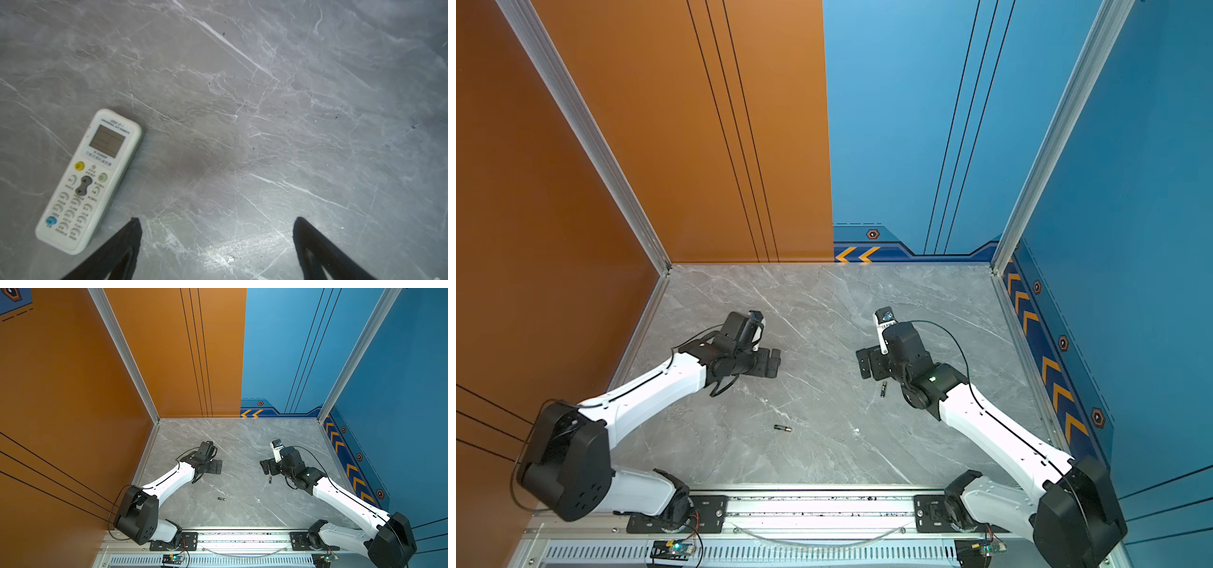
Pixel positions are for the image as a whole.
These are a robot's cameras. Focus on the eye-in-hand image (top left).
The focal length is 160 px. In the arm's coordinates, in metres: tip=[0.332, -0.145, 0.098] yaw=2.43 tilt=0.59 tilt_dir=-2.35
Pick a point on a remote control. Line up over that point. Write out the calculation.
Remote control: at (88, 181)
Where the gripper would land: (212, 194)
Gap right in the picture ≈ -0.123 m
Gap up in the picture ≈ 0.018 m
Picture right, in the arm's axes = (cos(yaw), sin(yaw)) = (cos(2.43), sin(2.43)) = (-0.757, 0.653)
Picture up, in the arm's axes = (-sin(yaw), cos(yaw)) = (-0.653, -0.757)
Move = gap right × picture right + gap up × picture up = -0.123 × (-0.757, 0.653) + 0.018 × (-0.653, -0.757) = (0.081, -0.094) m
New position = tip + move = (0.332, -0.145) + (0.081, -0.094) = (0.413, -0.239) m
Distance to move = √(0.081² + (-0.094)²) = 0.124 m
Already lined up (within 0.02 m)? 0.124 ≥ 0.02, so no
